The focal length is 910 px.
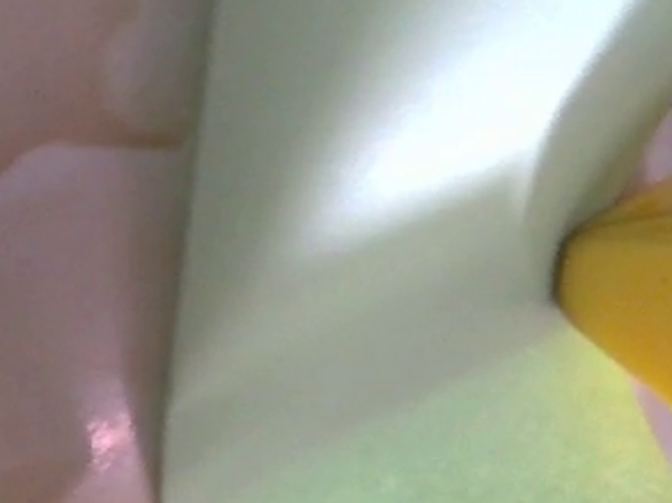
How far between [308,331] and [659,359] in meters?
0.058

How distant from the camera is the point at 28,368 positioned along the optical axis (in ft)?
0.305

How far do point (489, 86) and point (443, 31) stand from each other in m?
0.012

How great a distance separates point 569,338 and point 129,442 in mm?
89

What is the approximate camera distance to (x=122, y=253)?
3.88 inches

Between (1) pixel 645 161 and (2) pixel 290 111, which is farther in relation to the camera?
(1) pixel 645 161

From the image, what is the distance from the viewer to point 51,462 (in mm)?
97

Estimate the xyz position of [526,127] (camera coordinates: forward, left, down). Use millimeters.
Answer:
(136, -28, -18)

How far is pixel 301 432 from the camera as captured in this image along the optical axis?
0.123 m

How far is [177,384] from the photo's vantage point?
10.7 cm

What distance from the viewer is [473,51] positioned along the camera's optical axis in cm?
12.6

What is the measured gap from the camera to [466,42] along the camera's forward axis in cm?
12.5

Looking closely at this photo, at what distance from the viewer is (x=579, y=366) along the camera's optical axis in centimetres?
16.8

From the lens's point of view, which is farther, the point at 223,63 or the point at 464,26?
the point at 464,26

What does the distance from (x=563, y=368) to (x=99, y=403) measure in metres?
0.093

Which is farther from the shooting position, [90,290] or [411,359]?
[411,359]

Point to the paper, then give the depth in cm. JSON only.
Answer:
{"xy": [450, 31], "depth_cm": 12.2}

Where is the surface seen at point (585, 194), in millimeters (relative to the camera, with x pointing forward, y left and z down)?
(157, -42, -10)
